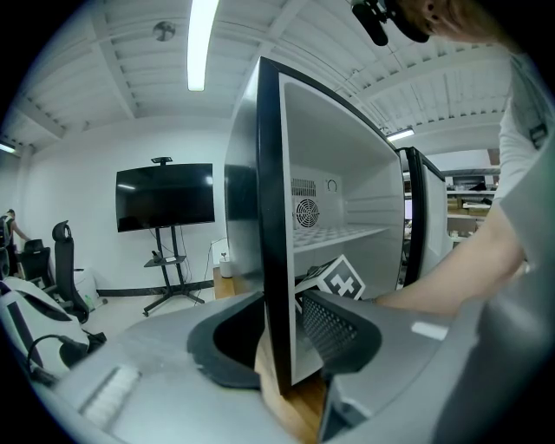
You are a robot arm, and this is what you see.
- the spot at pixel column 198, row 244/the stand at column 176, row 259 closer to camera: The stand at column 176, row 259
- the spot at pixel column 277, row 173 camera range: 9.7 centimetres
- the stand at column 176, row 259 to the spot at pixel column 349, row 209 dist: 177.4 centimetres
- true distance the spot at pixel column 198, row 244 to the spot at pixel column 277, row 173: 197.6 centimetres
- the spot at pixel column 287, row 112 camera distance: 14.8 centimetres
